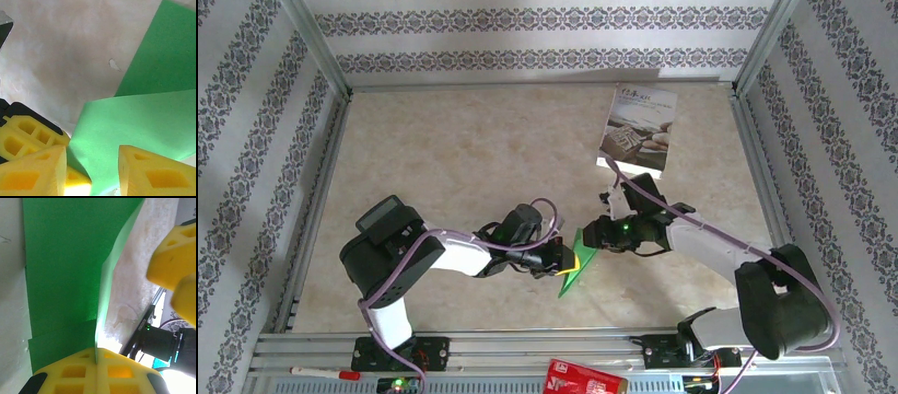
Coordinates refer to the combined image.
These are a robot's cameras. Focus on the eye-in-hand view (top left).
wrist image vertical delta from the gripper axis to the paper at pixel (x=183, y=102) (inches)	up by 0.3
gripper lateral delta to the paper at pixel (x=183, y=102) (inches)	right by 1.8
approach-axis distance from the gripper tips to the paper at pixel (x=183, y=102) (inches)	1.1
